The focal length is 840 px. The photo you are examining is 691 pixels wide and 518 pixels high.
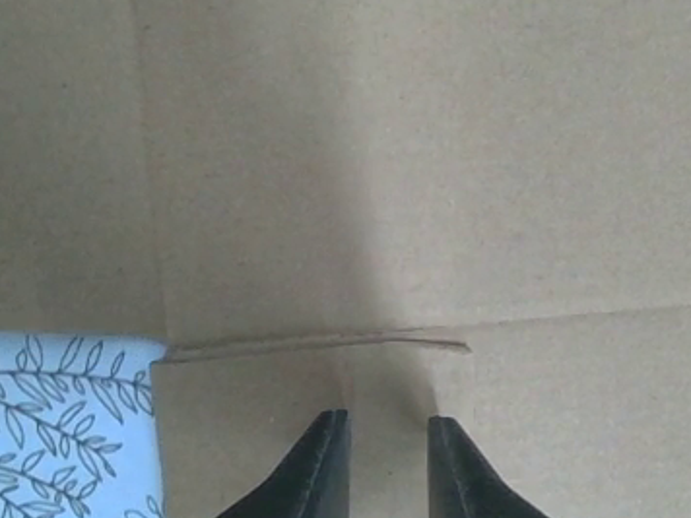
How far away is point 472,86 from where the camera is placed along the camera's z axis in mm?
146

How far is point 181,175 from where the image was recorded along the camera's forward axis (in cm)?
14.1

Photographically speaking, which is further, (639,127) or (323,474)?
(639,127)

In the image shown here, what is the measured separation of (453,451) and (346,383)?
1.41 inches

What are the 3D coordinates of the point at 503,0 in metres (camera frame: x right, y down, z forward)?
(0.027, -0.044, 0.144)

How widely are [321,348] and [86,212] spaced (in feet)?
0.149

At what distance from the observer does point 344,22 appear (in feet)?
0.461

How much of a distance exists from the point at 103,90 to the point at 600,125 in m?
0.085

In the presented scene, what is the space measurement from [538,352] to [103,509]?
84 millimetres

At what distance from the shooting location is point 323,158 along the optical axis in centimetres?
14.4

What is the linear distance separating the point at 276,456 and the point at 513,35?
0.280 ft

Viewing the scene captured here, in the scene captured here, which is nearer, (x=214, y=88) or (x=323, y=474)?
(x=323, y=474)

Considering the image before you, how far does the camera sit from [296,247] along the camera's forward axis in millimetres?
146

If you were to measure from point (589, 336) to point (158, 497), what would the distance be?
0.085 meters

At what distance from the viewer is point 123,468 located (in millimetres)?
147

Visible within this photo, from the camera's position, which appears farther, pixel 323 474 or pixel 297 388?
pixel 297 388

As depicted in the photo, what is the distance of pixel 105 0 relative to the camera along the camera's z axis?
0.441ft

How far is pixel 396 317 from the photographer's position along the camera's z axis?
15.0 centimetres

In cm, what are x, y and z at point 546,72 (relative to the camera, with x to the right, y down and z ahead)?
(3.5, -3.3, 14.7)

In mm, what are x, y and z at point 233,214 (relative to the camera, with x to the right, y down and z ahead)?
(-19, -7, 143)

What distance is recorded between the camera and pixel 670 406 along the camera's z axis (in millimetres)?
161
